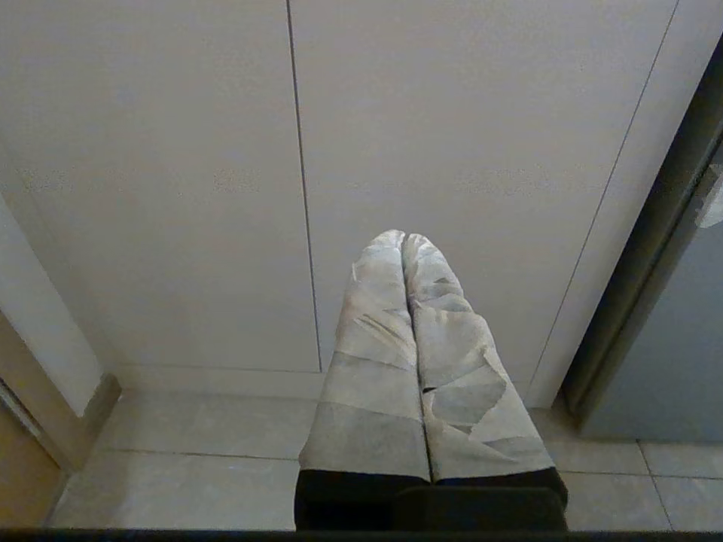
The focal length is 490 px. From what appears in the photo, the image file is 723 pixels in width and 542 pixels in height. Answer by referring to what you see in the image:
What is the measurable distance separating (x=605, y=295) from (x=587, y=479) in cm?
41.2

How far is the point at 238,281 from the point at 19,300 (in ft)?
1.388

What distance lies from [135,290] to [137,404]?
1.275 feet

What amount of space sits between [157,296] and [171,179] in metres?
0.314

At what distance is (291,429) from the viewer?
1187 mm

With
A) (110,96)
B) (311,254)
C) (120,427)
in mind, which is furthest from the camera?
(120,427)

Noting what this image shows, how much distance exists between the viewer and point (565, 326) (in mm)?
1046

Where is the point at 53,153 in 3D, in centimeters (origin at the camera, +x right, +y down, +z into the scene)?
(-52.2, -19.9, 82.2)

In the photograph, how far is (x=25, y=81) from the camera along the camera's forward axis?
29.15 inches

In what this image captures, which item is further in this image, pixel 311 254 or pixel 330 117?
pixel 311 254

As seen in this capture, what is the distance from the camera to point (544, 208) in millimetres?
847

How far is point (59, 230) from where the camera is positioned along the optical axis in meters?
0.936

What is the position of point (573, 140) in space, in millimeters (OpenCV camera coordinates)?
(330, -204, 762)

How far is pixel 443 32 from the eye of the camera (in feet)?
2.180

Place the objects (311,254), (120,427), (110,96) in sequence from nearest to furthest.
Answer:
(110,96) → (311,254) → (120,427)

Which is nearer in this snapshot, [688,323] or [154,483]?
[688,323]

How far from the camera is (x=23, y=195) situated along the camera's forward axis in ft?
2.895

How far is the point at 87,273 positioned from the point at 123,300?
92 mm

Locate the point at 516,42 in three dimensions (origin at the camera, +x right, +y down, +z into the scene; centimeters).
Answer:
(21.1, -31.2, 66.7)

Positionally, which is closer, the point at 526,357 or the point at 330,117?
the point at 330,117

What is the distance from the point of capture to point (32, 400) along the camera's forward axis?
3.205 ft

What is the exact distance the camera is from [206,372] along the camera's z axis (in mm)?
1226

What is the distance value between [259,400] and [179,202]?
23.42 inches
